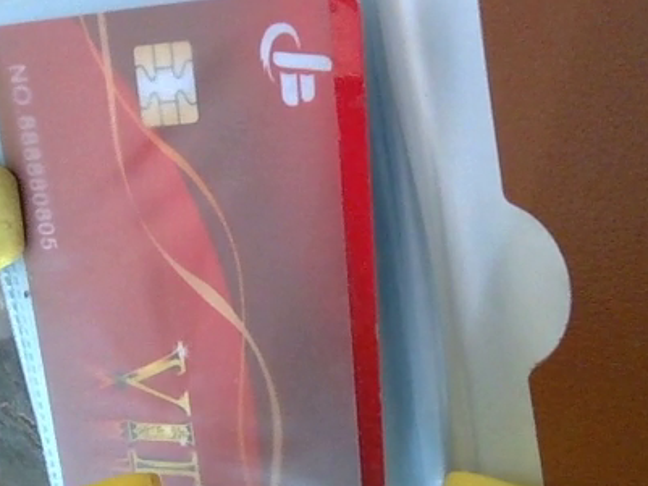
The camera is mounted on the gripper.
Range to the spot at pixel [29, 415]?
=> 20.5 centimetres.
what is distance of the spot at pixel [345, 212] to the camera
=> 8.3 centimetres.
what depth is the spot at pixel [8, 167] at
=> 9.3 centimetres.
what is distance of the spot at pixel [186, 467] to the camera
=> 9.5 centimetres.
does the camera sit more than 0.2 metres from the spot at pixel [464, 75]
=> No.
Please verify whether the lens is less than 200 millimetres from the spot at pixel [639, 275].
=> Yes.
